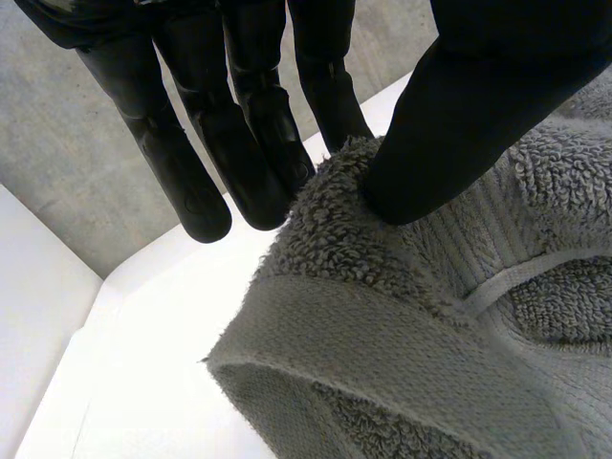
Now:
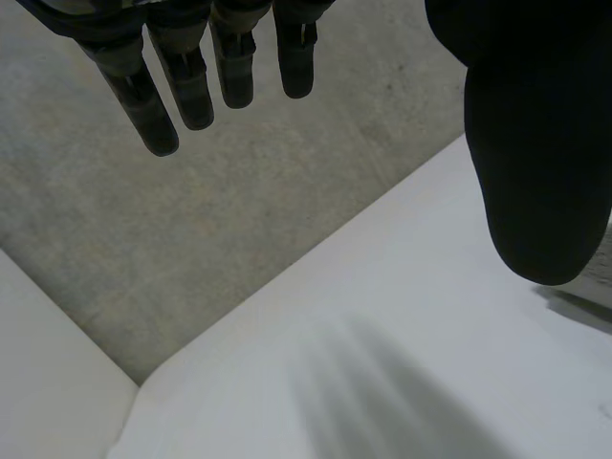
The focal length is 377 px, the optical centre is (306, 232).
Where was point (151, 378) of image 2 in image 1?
[115, 271]
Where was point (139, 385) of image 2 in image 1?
[103, 279]
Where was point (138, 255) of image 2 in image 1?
[98, 138]
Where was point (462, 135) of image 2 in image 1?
hidden
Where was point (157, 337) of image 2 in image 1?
[121, 230]
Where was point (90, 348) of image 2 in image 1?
[47, 236]
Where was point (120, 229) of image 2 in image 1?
[76, 104]
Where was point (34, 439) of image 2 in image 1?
out of view
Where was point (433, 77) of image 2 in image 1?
out of view
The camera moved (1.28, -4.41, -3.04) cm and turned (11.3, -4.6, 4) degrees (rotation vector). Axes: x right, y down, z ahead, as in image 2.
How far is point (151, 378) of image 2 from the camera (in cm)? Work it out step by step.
Same point in image 1: (115, 271)
Lens distortion: small
With the camera's turn undone = (115, 271) rotated by (-11.3, 4.6, -4) degrees = (150, 358)
Disparity in y = 358 − 378 = -20 px
Pixels from centre = 358 − 232 = 126 px
Depth = (focal length × move down − pixels from centre × move ahead) ÷ disparity = (377 × (-4.41) − 126 × (-3.04)) ÷ (-20) = (-1662.57 − (-383.04)) ÷ (-20) = -1279.53 ÷ (-20) = 64.0 cm
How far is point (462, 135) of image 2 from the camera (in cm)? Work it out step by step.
Same point in image 1: hidden, so can't triangulate
Depth ≈ 70.1 cm
